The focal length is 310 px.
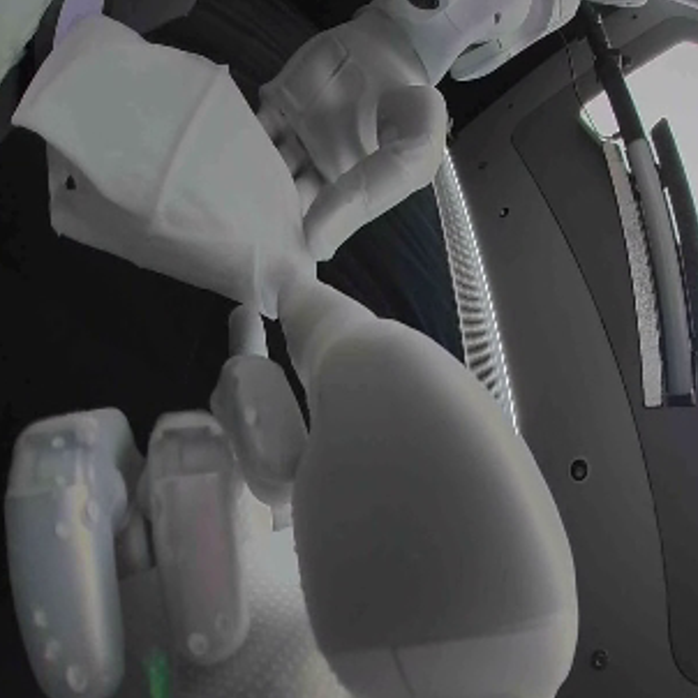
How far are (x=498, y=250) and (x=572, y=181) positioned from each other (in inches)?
23.87

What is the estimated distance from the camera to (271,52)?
1.26 metres

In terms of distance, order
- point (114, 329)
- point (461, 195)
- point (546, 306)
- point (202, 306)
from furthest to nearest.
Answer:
point (461, 195) → point (546, 306) → point (202, 306) → point (114, 329)

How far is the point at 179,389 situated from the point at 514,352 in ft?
5.32

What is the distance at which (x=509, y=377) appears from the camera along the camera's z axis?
155.8 cm

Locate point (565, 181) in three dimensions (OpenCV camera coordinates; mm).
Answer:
(1348, -855, 1602)

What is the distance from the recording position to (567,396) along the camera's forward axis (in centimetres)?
128.0

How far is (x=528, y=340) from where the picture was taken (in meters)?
1.54

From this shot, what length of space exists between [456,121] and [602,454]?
2.48m

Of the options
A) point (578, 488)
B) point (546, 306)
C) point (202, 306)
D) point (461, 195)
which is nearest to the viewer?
point (202, 306)

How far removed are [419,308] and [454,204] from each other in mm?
1209

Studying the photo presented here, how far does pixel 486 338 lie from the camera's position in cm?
169.4

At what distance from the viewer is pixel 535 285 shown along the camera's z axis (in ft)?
5.25

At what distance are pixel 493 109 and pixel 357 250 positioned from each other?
2135mm

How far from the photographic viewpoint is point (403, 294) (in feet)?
4.54

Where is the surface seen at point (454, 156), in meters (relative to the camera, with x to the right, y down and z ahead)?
(0.942, -1.381, 2.524)

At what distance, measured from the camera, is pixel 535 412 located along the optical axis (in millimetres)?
1382

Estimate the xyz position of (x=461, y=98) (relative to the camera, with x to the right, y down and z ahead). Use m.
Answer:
(1.005, -1.785, 2.369)

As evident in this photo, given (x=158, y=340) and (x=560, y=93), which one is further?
(x=560, y=93)

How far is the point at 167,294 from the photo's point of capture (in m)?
0.56

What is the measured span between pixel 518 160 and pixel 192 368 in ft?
7.72

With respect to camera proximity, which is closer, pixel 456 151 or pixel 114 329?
pixel 114 329

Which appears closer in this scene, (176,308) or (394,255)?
(176,308)
